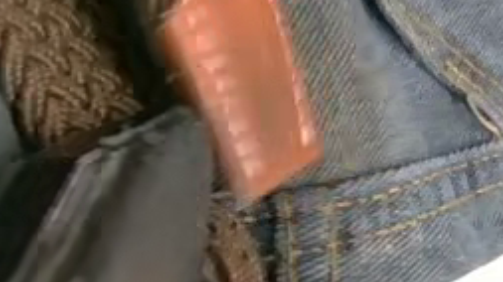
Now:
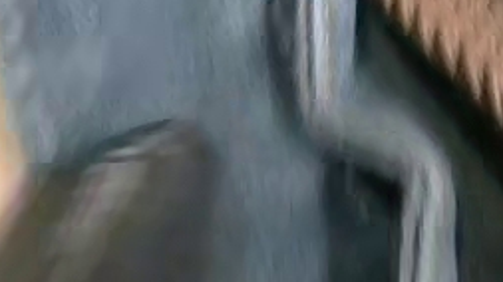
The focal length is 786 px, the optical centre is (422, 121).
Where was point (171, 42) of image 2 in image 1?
out of view
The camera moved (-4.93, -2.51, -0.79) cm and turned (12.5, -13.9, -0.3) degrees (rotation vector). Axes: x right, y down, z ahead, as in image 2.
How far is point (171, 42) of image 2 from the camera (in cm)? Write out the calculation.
In image 1: out of view, so can't triangulate
Depth by eye ~ 10.6 cm
